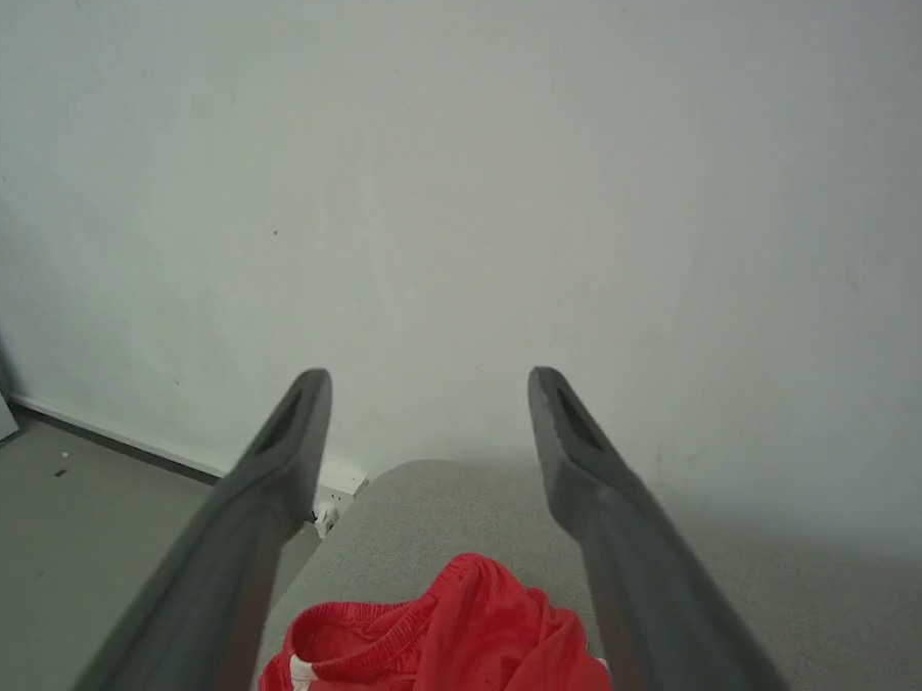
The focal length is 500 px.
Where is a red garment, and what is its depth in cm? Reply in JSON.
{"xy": [452, 635], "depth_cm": 33.9}
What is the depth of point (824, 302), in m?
0.45
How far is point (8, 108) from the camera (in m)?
0.79
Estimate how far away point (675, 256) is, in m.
0.49
